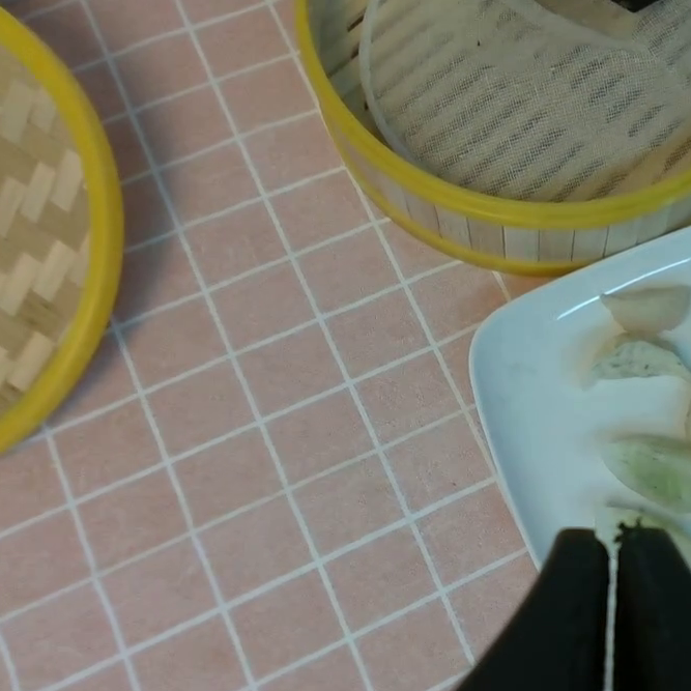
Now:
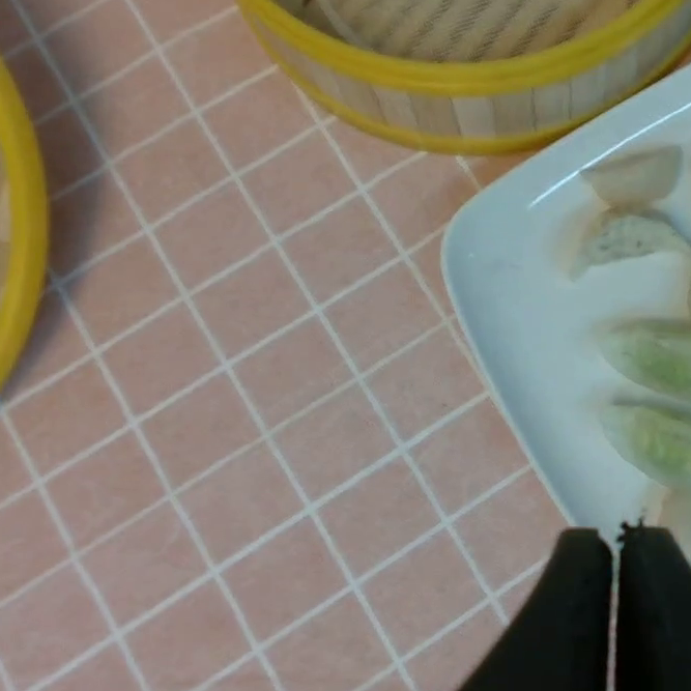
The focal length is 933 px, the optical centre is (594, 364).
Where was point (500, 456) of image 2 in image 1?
[499, 538]
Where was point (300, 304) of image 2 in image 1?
[335, 376]
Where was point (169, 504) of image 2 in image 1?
[189, 540]
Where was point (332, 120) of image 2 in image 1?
[385, 221]
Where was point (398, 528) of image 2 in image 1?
[392, 594]
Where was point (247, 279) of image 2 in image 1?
[292, 348]
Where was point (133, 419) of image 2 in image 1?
[167, 458]
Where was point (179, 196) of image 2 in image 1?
[244, 267]
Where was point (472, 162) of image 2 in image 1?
[506, 276]
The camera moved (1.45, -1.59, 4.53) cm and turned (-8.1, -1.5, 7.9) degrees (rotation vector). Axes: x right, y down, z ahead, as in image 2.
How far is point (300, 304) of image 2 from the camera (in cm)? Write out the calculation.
Match in image 1: (335, 376)
Lens distortion: small
With the camera's turn undone = (335, 376) rotated by (8.1, 1.5, -7.9) degrees = (355, 278)
Disparity in x = 355 - 300 = 55 px
Pixels from centre = 355 - 594 = -239 px
Depth = (focal length · move right - pixels from centre · move ahead) / disparity = (933 · 1.45 - (-239) · 4.53) / 55 = (1352.85 - (-1082.67)) / 55 = 2435.52 / 55 = 44.3 cm
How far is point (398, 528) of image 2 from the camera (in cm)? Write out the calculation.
Match in image 1: (392, 594)
Lens distortion: small
With the camera's turn undone = (392, 594) rotated by (8.1, 1.5, -7.9) degrees = (446, 480)
Disparity in x = 446 - 398 = 48 px
Pixels from centre = 446 - 594 = -148 px
Depth = (focal length · move right - pixels from centre · move ahead) / disparity = (933 · 1.45 - (-148) · 4.53) / 48 = (1352.85 - (-670.44)) / 48 = 2023.29 / 48 = 42.2 cm
